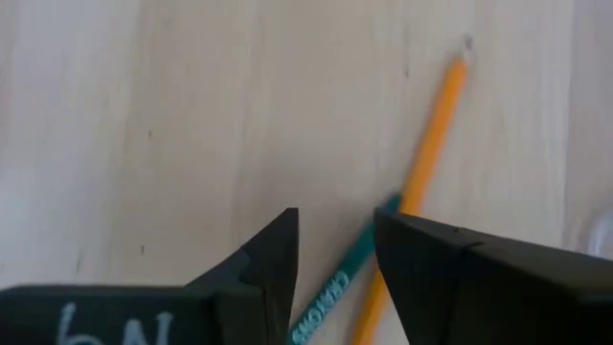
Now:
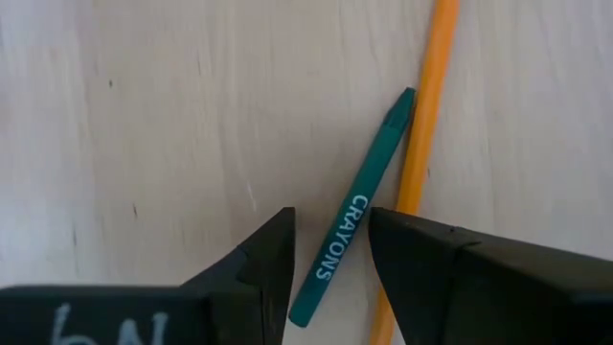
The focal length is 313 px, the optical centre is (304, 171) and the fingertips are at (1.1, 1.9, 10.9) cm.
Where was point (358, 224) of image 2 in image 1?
[337, 301]
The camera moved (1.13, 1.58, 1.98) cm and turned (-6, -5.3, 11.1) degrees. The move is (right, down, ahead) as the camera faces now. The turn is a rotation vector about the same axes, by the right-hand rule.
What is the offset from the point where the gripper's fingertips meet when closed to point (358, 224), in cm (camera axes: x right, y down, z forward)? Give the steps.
In image 1: (337, 301)
Lens distortion: small
Without the rotation = (337, 301) rotated by (6, 5.3, -11.1) degrees = (386, 255)
Disparity in y = 255 - 224 = 31 px
Pixels from centre = 255 - 171 = 84 px
Depth = (focal length * move down - pixels from centre * move ahead) / disparity = (313 * 1.58 - 84 * 1.98) / 31 = (494.54 - 166.32) / 31 = 328.22 / 31 = 10.6 cm
Right of the camera = (x - centre x) * depth / focal length = (358 - 304) * 10.6 / 313 = 1.8 cm
Down from the camera = (y - centre y) * depth / focal length = (224 - 171) * 10.6 / 313 = 1.8 cm
Offset = (right, down, depth) - fingertips = (1.8, 1.8, 10.6) - (1.1, 1.9, 10.9) = (0.7, -0.1, -0.3) cm
If I closed now, would that point be between the fingertips? yes
